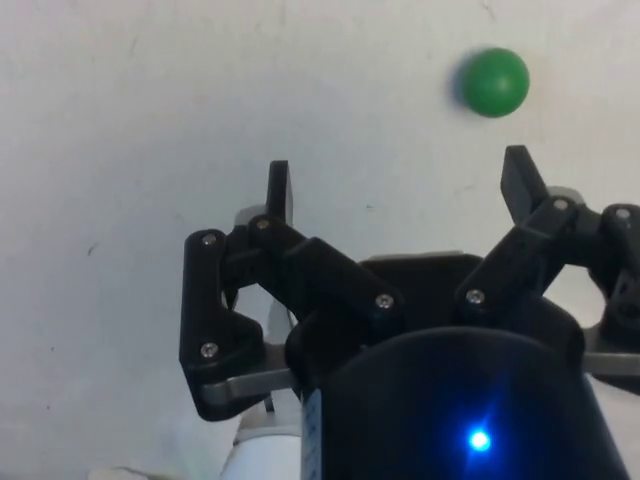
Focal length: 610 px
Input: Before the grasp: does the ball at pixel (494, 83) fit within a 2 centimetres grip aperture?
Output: Nope
